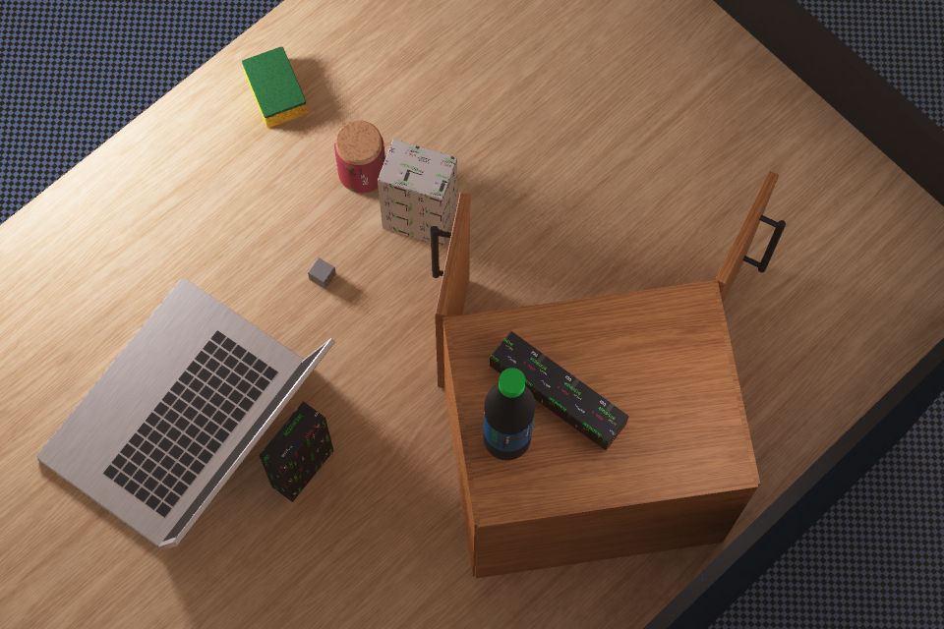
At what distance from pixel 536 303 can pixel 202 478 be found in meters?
0.548

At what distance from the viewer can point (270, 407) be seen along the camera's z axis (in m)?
2.420

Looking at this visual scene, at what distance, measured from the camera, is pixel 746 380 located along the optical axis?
2.549m

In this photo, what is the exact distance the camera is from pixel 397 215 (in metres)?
2.561

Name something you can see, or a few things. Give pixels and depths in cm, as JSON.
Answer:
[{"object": "jar", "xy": [359, 155], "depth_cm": 254.5}, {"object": "box", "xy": [560, 391], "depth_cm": 217.4}]

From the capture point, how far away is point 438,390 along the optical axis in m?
2.541

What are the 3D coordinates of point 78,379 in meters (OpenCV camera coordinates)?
(-0.571, 0.095, 2.543)

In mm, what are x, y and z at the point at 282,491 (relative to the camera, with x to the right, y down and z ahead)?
(-266, 249, 2461)

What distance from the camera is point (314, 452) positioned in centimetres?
241.5

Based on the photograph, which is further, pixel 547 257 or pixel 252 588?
pixel 547 257

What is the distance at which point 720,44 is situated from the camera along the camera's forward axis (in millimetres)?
2738

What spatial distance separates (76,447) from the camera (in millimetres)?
2496

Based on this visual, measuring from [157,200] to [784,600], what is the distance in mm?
1428

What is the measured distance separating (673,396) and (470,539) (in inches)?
13.76

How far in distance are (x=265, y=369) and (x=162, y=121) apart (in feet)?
1.441

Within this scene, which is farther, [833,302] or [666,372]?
[833,302]

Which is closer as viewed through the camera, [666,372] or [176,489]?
[666,372]

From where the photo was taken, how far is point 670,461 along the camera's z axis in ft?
7.163
